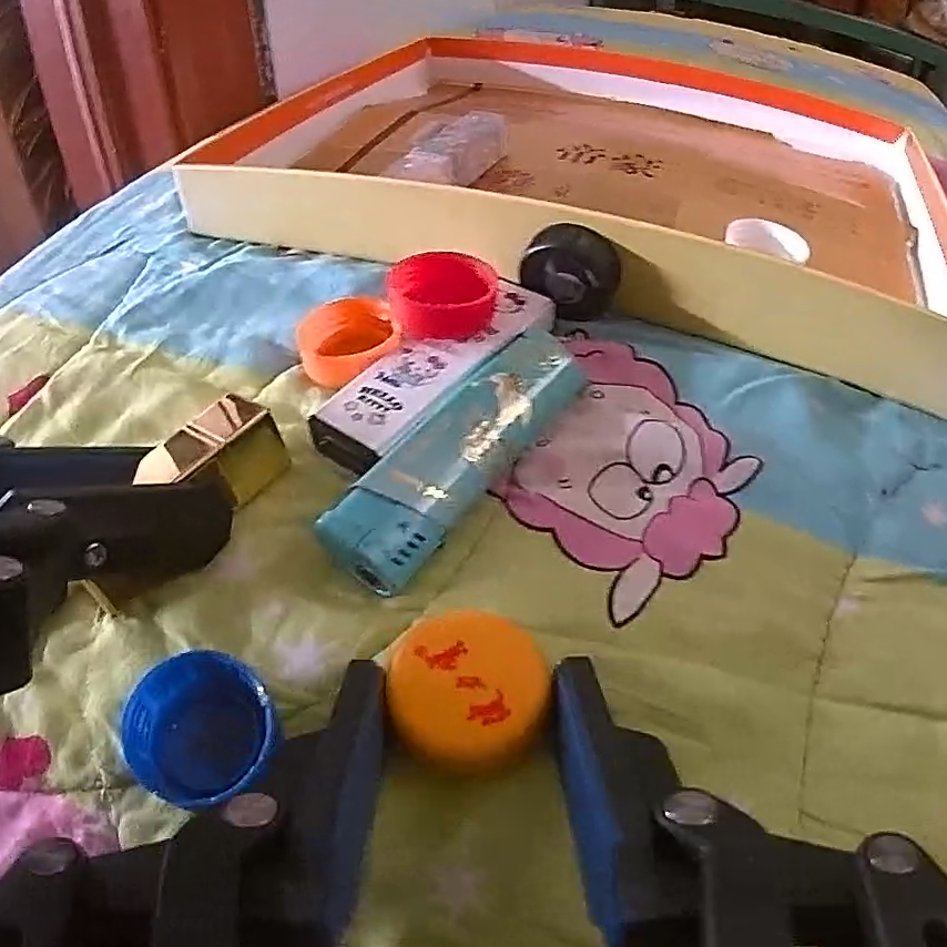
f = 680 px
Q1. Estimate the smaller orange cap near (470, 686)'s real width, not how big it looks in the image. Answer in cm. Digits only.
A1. 2.8

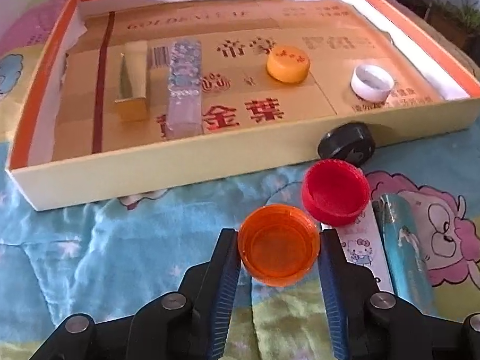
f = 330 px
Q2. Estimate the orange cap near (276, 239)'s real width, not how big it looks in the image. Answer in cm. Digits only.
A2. 3.0

